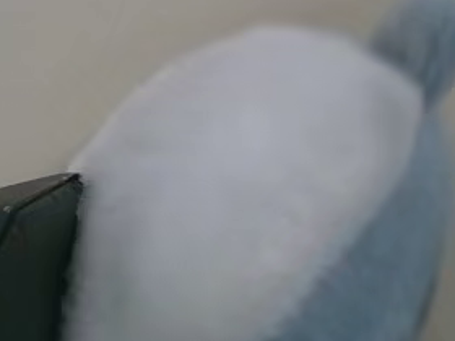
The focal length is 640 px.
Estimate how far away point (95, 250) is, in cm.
9.0
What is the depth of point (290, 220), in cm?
9.1
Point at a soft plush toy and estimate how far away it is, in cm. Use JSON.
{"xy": [267, 211], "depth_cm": 9.0}
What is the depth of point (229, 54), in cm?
11.1
